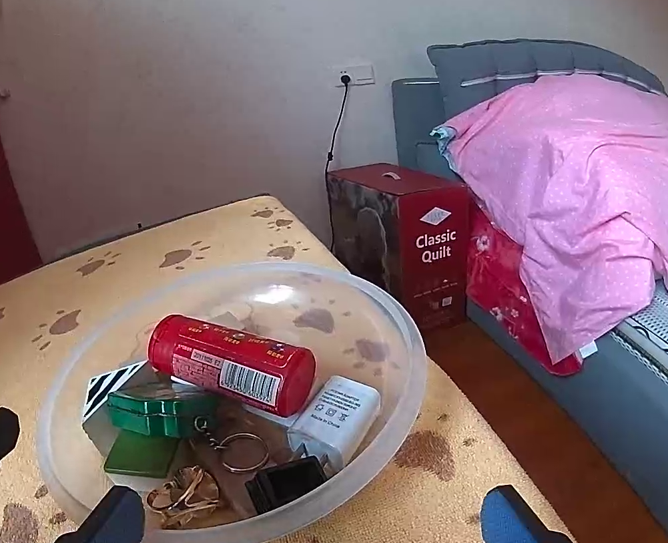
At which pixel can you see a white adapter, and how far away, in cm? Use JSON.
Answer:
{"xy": [335, 411], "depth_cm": 18.7}

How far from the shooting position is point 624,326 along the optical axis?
82.3 centimetres

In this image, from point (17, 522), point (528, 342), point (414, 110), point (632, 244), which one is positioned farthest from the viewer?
point (414, 110)

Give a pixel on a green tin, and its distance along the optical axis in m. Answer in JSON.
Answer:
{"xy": [153, 411], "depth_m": 0.175}

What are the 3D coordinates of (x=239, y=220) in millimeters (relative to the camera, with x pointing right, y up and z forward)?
(-119, 68, 522)

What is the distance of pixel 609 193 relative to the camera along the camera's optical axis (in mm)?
807

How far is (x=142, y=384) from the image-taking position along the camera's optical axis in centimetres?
20.5

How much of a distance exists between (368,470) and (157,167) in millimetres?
1577

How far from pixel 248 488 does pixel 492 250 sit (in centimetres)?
128.3

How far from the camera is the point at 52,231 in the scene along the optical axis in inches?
54.97

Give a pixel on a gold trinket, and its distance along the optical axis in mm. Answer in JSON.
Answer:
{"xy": [183, 494], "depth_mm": 147}

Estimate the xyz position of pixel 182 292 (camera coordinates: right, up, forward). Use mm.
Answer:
(-116, -13, 303)

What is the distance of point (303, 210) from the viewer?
1708 millimetres

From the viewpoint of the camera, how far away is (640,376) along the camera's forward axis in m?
0.752

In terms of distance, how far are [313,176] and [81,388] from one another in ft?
5.003

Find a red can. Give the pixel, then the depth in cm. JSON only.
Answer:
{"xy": [233, 364], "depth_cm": 18.6}

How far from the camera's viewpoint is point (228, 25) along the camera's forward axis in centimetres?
135.1

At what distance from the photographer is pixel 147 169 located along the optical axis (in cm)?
145.9

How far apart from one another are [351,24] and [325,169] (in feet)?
2.134

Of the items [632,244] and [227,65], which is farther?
[227,65]

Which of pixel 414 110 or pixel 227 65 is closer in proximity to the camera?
pixel 227 65

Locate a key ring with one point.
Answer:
(243, 451)

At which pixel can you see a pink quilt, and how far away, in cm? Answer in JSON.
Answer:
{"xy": [598, 194], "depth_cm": 83.3}
